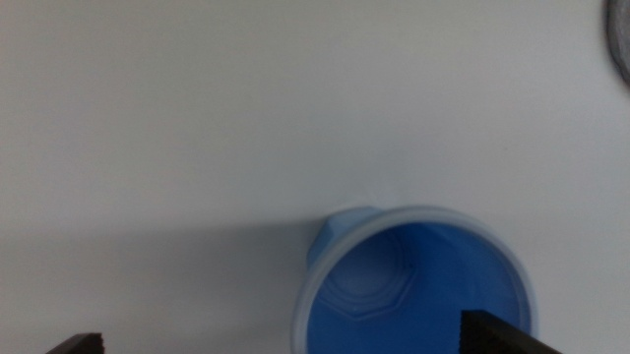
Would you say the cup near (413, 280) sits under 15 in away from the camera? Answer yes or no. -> Yes
